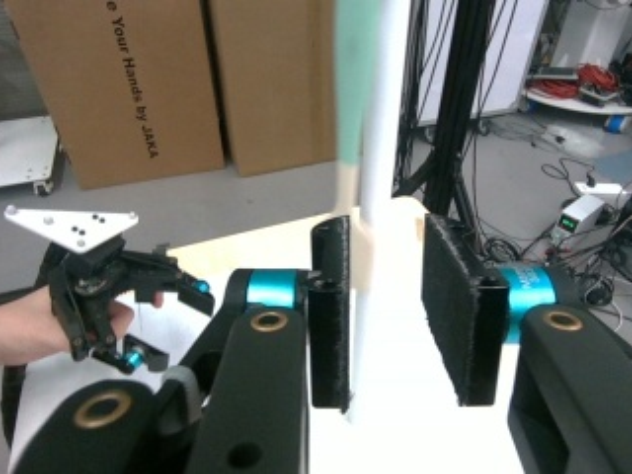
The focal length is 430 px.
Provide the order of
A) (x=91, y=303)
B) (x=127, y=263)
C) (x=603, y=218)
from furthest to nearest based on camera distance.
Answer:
(x=603, y=218) > (x=127, y=263) > (x=91, y=303)

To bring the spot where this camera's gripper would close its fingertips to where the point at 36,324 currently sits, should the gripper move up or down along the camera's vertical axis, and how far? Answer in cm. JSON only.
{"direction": "down", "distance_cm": 6.9}

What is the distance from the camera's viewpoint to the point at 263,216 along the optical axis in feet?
5.807

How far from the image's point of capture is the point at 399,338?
51.5 centimetres

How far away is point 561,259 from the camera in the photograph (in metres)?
1.557

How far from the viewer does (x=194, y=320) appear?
54.4cm

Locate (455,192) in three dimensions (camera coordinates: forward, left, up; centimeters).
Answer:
(149.1, -49.4, 15.8)

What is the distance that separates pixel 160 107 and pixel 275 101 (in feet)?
1.525

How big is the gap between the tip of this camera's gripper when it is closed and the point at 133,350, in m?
0.304

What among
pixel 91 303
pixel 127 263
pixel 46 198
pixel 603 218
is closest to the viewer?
pixel 91 303

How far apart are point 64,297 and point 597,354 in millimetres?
400

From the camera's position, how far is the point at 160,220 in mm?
1747

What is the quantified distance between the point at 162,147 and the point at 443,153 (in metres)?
1.188

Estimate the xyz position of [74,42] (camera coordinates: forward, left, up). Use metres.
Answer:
(1.546, 0.843, 0.682)

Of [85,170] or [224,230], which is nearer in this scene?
[224,230]

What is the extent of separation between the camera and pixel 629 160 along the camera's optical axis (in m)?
2.189

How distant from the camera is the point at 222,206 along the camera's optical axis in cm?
181.7

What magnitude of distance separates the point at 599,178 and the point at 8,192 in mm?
2728

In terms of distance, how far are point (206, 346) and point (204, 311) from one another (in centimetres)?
36.1

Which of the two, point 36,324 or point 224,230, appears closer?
point 36,324

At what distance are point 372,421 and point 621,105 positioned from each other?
2865mm

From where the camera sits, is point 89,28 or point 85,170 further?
point 85,170

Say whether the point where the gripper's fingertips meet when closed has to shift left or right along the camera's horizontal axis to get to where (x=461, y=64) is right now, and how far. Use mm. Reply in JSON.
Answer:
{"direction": "right", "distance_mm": 418}

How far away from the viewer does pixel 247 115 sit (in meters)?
1.816

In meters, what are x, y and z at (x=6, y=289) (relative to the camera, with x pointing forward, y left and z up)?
(1.465, 1.009, -0.171)

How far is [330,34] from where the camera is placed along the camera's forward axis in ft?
5.646

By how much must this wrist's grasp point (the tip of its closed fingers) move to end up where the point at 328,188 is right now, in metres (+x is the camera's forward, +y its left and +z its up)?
(1.812, -0.045, 0.223)
